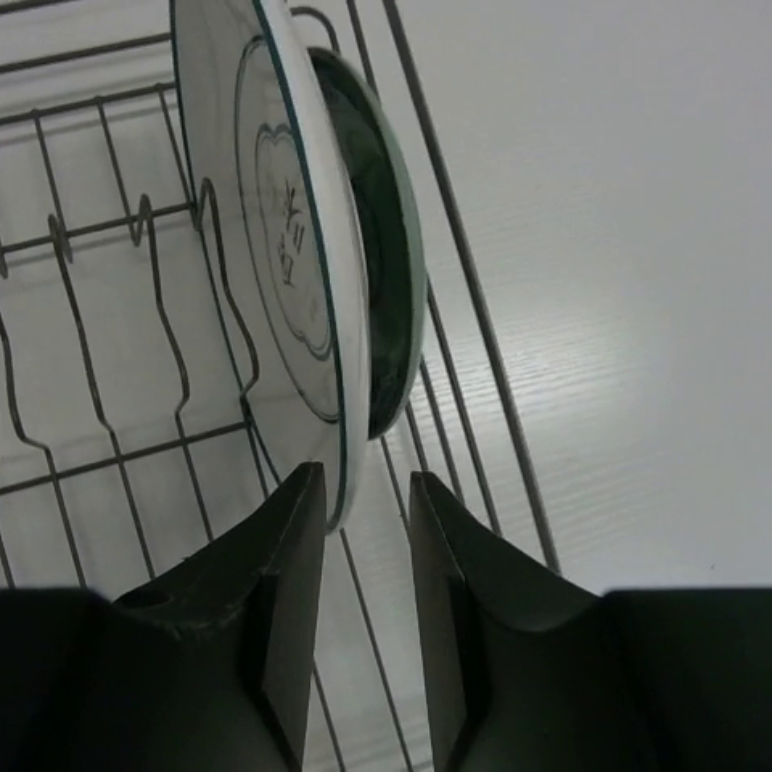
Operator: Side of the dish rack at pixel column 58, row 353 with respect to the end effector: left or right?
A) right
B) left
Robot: B
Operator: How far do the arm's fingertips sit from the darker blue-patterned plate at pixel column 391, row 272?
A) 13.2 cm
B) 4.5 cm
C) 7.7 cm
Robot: C
